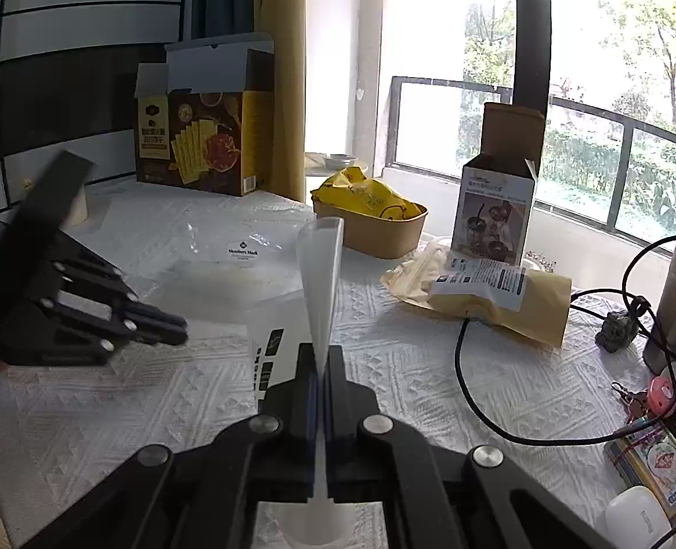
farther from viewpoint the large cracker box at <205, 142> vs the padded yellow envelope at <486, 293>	The large cracker box
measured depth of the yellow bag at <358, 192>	0.504 m
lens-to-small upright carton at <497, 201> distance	0.384 m
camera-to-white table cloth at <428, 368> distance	0.281 m
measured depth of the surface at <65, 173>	0.146 m
